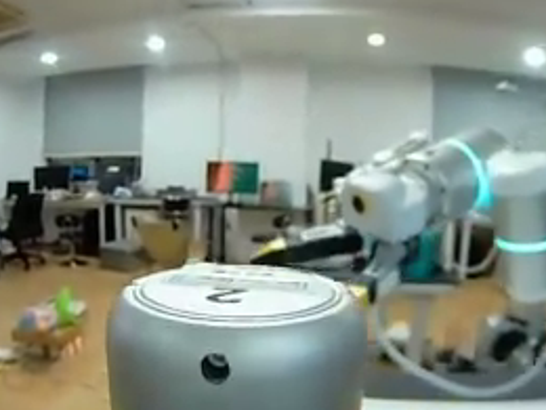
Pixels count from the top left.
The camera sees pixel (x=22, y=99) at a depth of 5.2 m.
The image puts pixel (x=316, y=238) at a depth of 0.5 m.
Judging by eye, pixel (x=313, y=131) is 5.0 m from the camera.
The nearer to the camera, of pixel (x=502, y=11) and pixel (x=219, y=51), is pixel (x=502, y=11).
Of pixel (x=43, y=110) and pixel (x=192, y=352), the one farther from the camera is pixel (x=43, y=110).
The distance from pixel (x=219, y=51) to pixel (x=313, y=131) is 1.4 m.
